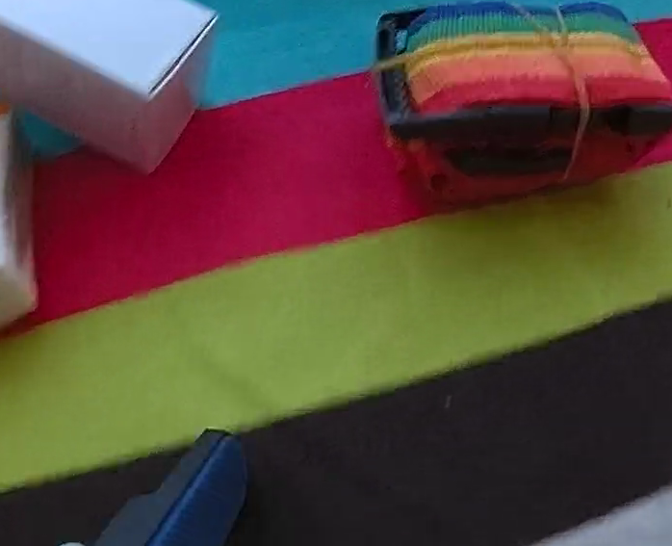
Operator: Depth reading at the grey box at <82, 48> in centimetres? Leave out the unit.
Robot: 13.6
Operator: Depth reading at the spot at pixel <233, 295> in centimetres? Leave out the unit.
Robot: 13.9
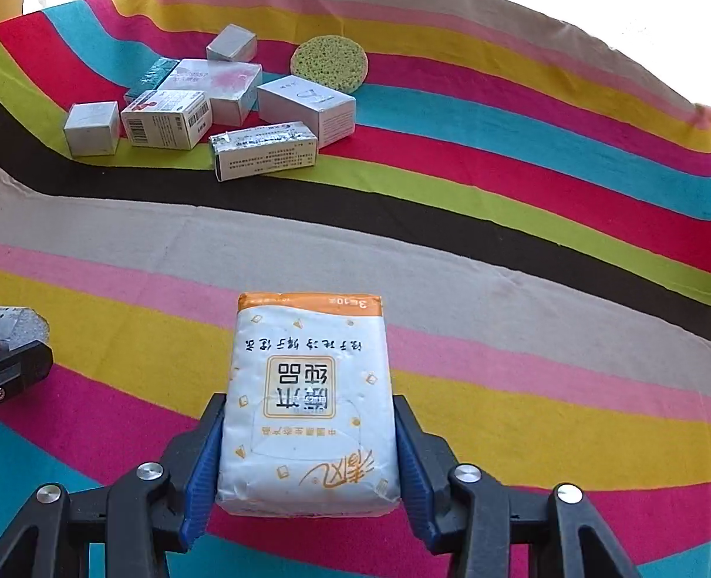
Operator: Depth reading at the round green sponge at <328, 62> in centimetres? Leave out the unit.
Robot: 31.1
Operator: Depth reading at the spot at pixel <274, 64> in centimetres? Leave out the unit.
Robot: 32.1
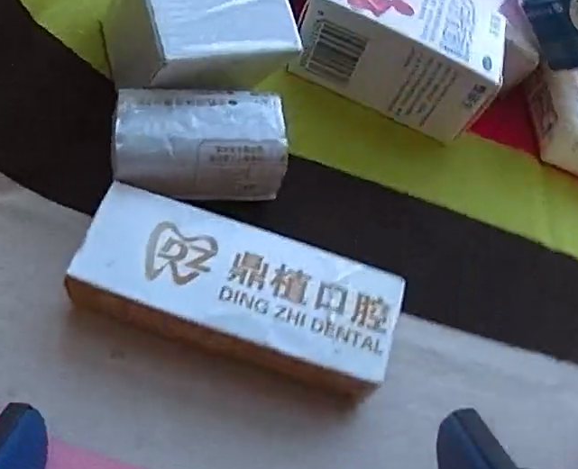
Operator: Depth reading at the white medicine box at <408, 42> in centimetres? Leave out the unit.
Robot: 16.5
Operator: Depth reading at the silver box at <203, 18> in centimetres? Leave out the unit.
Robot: 14.0
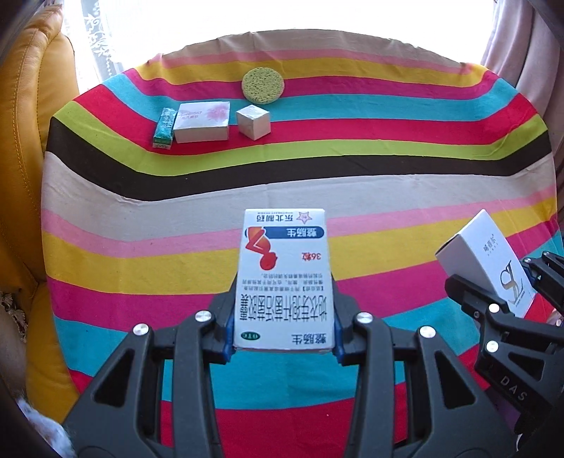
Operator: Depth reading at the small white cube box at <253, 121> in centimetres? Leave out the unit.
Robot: 30.4
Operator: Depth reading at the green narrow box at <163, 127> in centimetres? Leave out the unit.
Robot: 29.4
